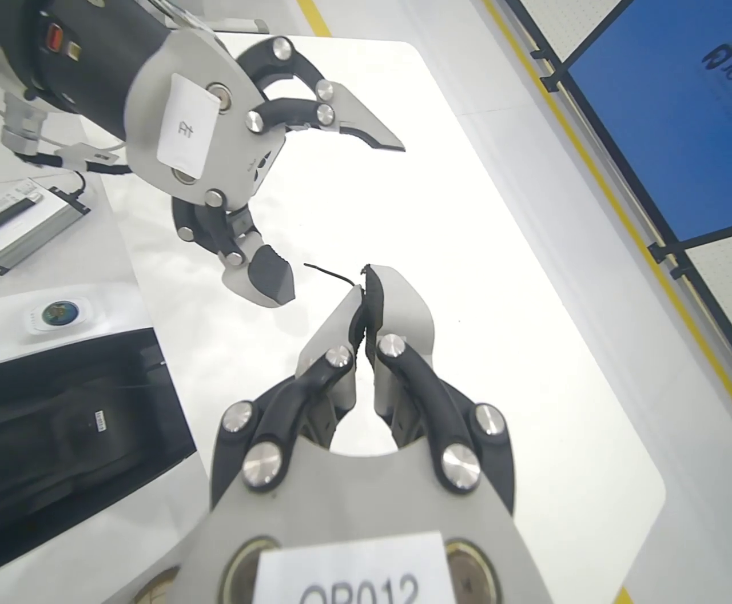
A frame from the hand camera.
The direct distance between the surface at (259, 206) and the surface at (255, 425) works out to 0.337 m.
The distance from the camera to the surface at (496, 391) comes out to 0.383 m.
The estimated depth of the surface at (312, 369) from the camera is 0.077 m.
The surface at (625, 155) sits 1.526 m from the camera.
